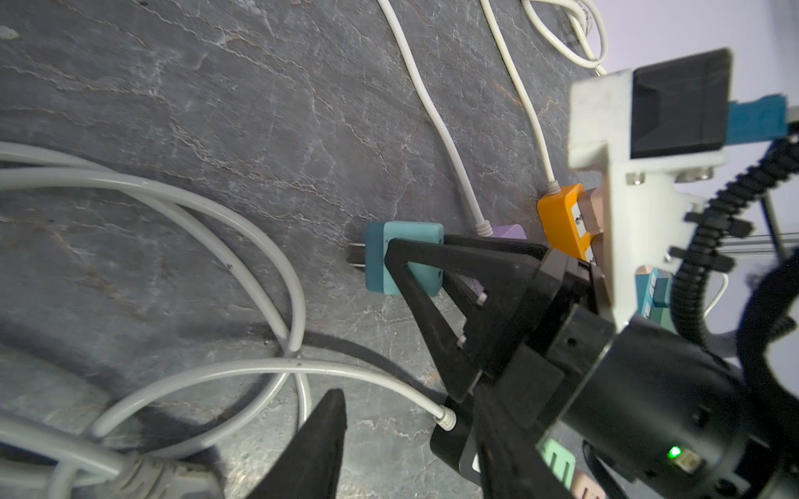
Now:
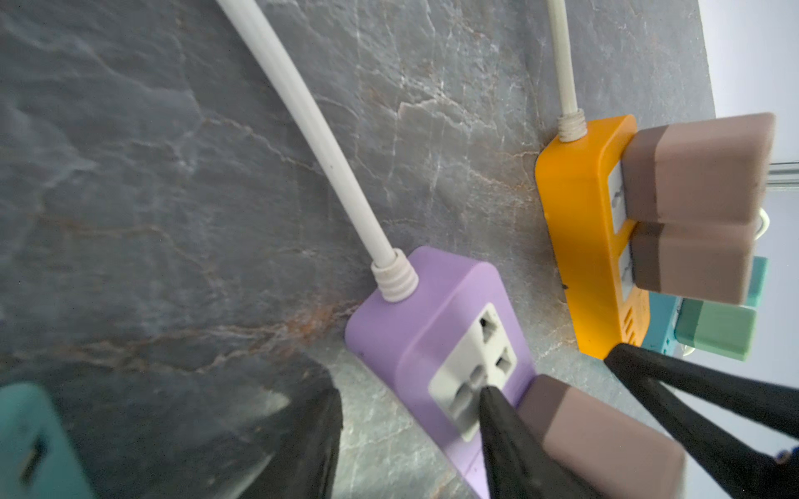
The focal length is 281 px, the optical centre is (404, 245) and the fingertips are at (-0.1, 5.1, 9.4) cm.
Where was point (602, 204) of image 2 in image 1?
[570, 221]
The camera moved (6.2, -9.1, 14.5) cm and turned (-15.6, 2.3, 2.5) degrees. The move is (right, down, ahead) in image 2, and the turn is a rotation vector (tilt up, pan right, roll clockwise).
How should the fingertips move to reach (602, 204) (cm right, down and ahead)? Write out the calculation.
Match in image 1: (570, 221)
Lens distortion: small
With the camera's turn undone = (570, 221) rotated by (15.6, -2.3, -2.5) degrees = (562, 134)
Shift in y = 134 - 204 = -70 px
Pixels from centre = 134 - 245 = -111 px
Depth = (focal length * move down - pixels from centre * move ahead) / shift = (281 * (-9.1) - (-111) * 14.5) / (-70) = (-2557.1 - (-1609.5)) / (-70) = -947.6 / (-70) = 13.5 cm
Right of the camera ≈ 9.5 cm
Down from the camera ≈ -1.8 cm
From the fingertips = (right, down, depth) - fingertips = (9.5, -1.8, 13.5) - (-0.1, 5.1, 9.4) = (9.6, -6.9, 4.1) cm
Would the fingertips close on that exact spot? no
